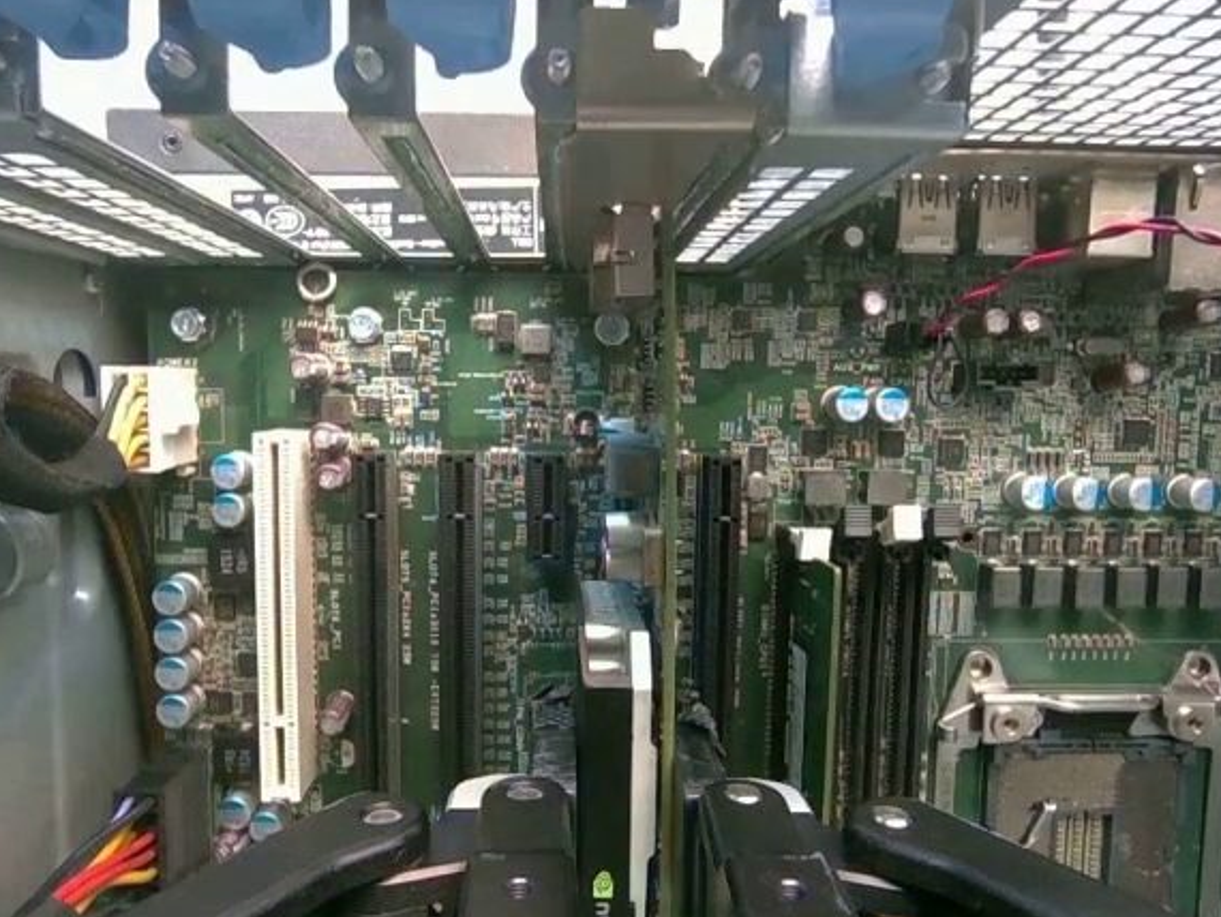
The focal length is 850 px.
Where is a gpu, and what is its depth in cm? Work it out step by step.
Position in the image: (617, 765)
Endpoints: (577, 768), (656, 768)
Apparent size = 656 - 577 = 79 px
Actual size ≈ 1.2 cm
Depth = focal length * actual size / apparent size = 850 * 1.2 / 79 = 12.9 cm
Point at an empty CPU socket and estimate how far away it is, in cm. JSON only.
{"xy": [1091, 765], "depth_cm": 21.0}
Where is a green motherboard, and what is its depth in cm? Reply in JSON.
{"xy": [427, 367], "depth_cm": 20.1}
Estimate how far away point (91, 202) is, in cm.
13.1
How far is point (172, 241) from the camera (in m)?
0.167
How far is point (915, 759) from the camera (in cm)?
20.6
